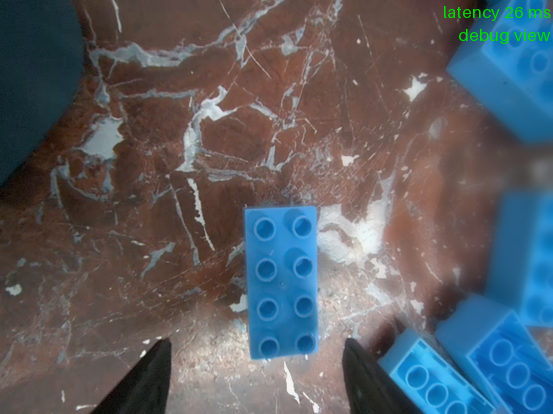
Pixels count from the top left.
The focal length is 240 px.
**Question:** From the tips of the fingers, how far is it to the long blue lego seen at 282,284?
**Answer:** approximately 2.8 centimetres

